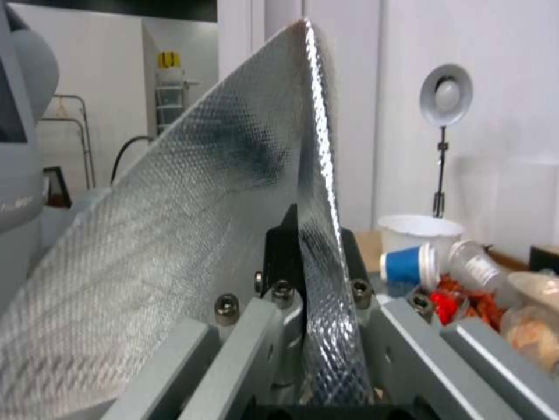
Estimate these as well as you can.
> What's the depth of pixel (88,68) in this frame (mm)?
About 2736 mm
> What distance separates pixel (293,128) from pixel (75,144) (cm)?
About 335.9 cm
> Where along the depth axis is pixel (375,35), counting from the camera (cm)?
About 138.7 cm
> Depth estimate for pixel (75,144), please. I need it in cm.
About 278.1 cm
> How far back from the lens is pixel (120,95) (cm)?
About 285.0 cm
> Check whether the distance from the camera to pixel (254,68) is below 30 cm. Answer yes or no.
Yes
